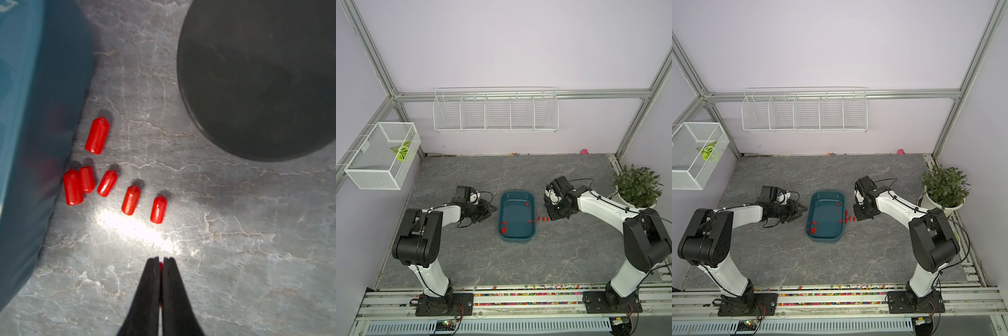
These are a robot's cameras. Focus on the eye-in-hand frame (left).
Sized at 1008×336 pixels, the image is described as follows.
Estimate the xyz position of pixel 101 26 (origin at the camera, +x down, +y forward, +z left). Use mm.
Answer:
(-87, 120, 44)

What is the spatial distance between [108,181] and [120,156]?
0.062ft

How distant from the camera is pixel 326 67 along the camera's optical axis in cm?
6.5

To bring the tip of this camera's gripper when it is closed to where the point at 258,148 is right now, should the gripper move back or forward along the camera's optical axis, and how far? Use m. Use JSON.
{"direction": "back", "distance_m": 0.026}

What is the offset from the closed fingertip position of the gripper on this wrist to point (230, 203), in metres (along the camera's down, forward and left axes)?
(-0.025, 0.040, -0.049)

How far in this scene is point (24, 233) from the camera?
0.106 m

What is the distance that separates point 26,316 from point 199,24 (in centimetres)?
24.6

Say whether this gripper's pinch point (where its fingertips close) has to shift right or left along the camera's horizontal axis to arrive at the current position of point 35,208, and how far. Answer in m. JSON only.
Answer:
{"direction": "left", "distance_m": 0.075}

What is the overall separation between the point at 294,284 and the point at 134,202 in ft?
0.422

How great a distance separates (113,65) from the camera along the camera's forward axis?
0.125 meters

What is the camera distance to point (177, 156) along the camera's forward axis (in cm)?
13.3

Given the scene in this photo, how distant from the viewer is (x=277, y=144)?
70 mm

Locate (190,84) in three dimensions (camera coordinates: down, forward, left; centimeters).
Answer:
(-2.8, 6.8, -0.8)

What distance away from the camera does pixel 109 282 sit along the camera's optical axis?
0.155 meters

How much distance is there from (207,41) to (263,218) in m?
0.115

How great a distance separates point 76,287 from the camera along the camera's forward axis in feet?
0.522

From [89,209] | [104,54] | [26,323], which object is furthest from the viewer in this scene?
[26,323]

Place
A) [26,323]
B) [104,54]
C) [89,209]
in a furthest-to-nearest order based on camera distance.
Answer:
[26,323]
[89,209]
[104,54]

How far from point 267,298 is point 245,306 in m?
0.017

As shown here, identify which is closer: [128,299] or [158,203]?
[158,203]

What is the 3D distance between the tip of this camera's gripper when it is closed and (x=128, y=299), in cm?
8.5

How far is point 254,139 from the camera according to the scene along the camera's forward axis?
0.230ft

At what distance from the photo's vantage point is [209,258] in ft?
0.475

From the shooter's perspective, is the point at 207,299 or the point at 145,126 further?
the point at 207,299

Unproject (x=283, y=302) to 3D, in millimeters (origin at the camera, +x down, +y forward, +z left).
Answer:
(93, 147, -85)
